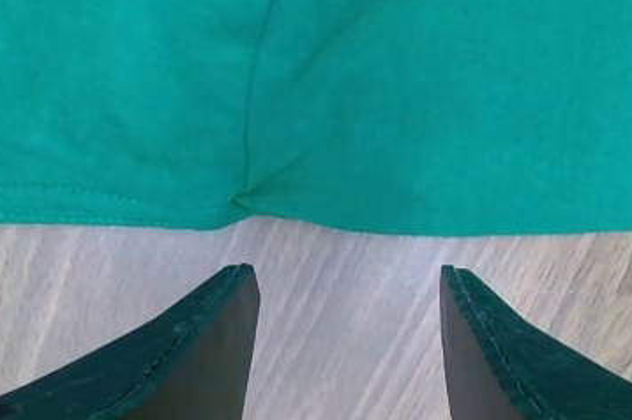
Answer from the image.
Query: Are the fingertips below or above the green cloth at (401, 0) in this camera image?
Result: below
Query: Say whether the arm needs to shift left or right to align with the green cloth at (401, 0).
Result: right
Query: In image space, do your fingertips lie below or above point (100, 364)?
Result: above
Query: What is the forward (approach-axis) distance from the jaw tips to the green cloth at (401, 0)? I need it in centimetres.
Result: 6.1
